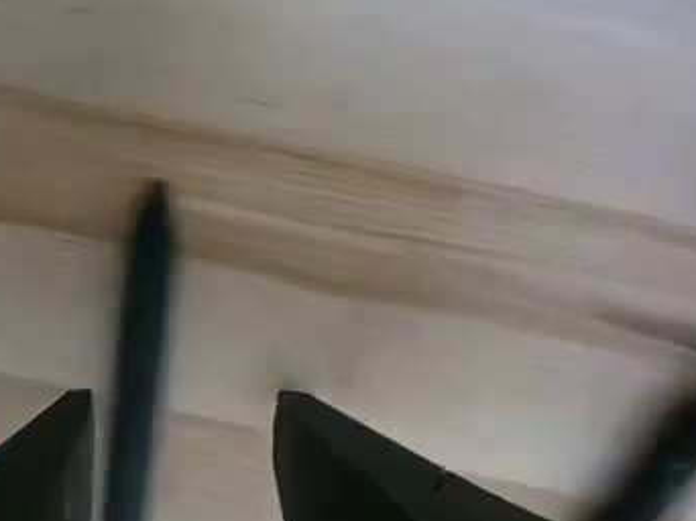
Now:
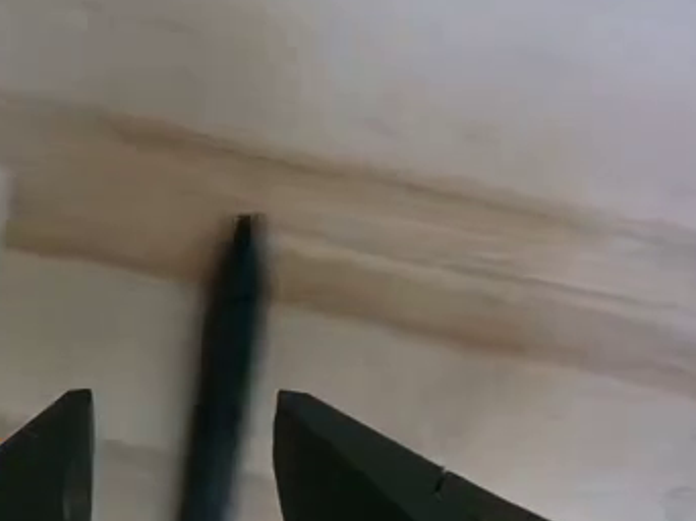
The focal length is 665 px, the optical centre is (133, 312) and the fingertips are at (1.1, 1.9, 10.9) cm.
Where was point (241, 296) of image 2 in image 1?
[157, 255]
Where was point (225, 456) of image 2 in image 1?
[146, 398]
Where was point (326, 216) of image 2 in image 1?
[227, 182]
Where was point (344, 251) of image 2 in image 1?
[243, 211]
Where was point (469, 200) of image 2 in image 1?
[352, 168]
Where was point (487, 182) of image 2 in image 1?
[368, 152]
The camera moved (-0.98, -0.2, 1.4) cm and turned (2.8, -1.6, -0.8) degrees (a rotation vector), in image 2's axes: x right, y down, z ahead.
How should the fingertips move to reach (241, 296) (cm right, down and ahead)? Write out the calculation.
Same point in image 1: (157, 255)
Lens distortion: small
Corrected for the turn = (157, 255) rotated by (-2.8, 1.6, 0.8) degrees = (176, 288)
Disparity in x = 176 − 241 = -65 px
Pixels from centre = 176 − 133 = 43 px
Depth = (focal length × move right − pixels from centre × move ahead) / disparity = (665 × (-0.98) − 43 × 1.4) / (-65) = (-651.7 − 60.2) / (-65) = -711.9 / (-65) = 11.0 cm
Right of the camera = (x − centre x) × depth / focal length = (241 − 133) × 11.0 / 665 = 1.8 cm
Down from the camera = (y − centre y) × depth / focal length = (296 − 312) × 11.0 / 665 = -0.3 cm
Offset = (right, down, depth) − fingertips = (1.8, -0.3, 11.0) − (1.1, 1.9, 10.9) = (0.7, -2.2, 0.1) cm
Would closing now pinch that exact spot? no
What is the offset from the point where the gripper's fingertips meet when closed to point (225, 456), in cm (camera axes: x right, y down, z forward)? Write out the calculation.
Same point in image 1: (146, 398)
Lens distortion: small
Corrected for the turn = (146, 398) rotated by (-2.8, 1.6, 0.8) degrees = (163, 432)
Disparity in x = 163 − 225 = -62 px
Pixels from centre = 163 − 133 = 30 px
Depth = (focal length × move right − pixels from centre × move ahead) / disparity = (665 × (-0.98) − 30 × 1.4) / (-62) = (-651.7 − 42) / (-62) = -693.7 / (-62) = 11.2 cm
Right of the camera = (x − centre x) × depth / focal length = (225 − 133) × 11.2 / 665 = 1.5 cm
Down from the camera = (y − centre y) × depth / focal length = (456 − 312) × 11.2 / 665 = 2.4 cm
Offset = (right, down, depth) − fingertips = (1.5, 2.4, 11.2) − (1.1, 1.9, 10.9) = (0.4, 0.5, 0.3) cm
Would closing now pinch that exact spot? yes
